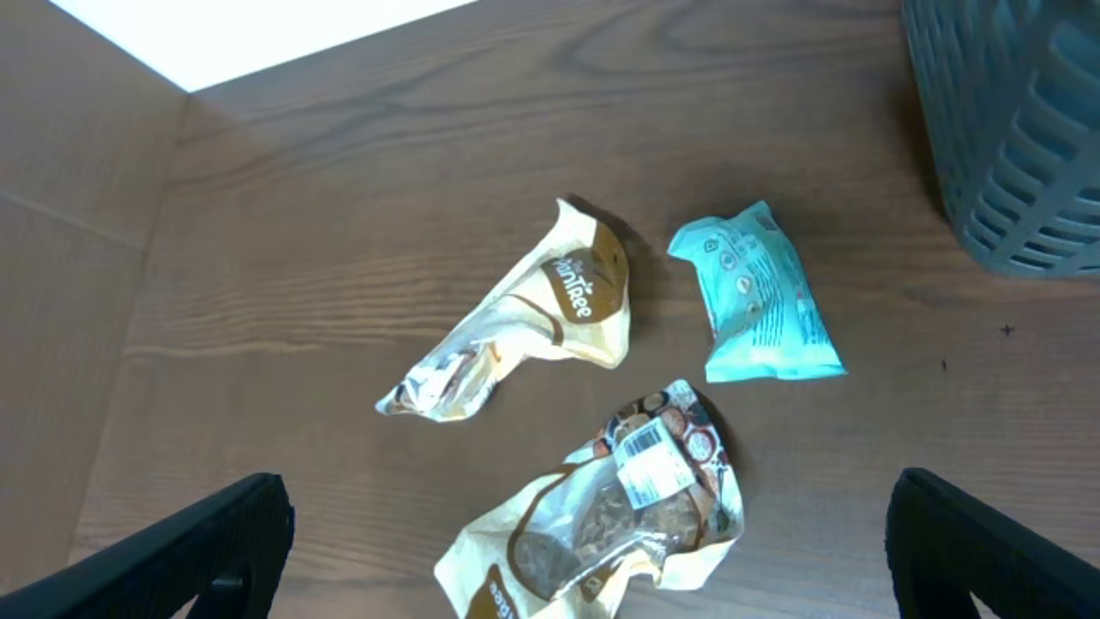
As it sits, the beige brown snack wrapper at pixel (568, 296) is 0.07 m tall.
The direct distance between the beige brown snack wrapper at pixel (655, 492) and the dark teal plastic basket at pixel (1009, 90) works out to 0.25 m.
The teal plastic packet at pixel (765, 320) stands 0.04 m high.
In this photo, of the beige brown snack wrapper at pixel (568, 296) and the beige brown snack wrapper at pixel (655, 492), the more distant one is the beige brown snack wrapper at pixel (568, 296).
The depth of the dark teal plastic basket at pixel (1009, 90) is 0.20 m.
